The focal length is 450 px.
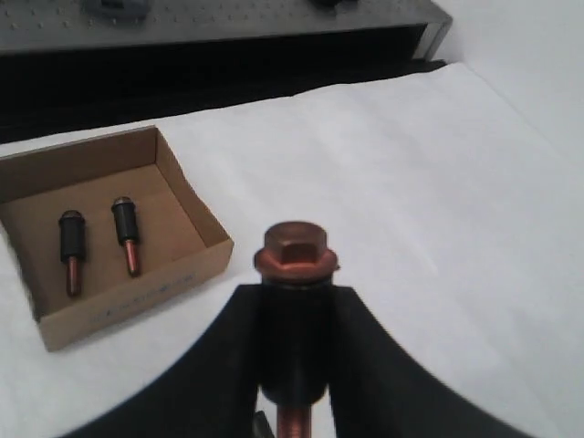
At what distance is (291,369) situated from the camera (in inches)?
4.16

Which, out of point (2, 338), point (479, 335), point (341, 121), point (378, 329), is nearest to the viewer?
point (378, 329)

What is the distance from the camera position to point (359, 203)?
0.56 metres

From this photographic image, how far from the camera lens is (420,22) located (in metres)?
0.83

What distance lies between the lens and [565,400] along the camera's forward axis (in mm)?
445

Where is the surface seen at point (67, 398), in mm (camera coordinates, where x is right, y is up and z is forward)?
(-165, -146, 335)

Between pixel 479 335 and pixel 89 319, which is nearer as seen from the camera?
pixel 89 319

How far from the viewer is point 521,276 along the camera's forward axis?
0.55m

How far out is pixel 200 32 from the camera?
2.030 feet

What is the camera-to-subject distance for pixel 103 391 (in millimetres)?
344

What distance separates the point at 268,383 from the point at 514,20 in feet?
2.49

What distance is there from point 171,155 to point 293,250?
392 millimetres

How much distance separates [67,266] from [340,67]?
1.808 ft

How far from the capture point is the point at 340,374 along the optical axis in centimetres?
9.6

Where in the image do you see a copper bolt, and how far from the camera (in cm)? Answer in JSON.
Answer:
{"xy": [296, 254], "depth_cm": 10.2}

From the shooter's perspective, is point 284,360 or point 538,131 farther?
point 538,131

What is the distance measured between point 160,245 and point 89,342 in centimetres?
11.0

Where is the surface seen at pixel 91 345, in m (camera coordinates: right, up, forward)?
(-0.161, -0.117, 0.365)
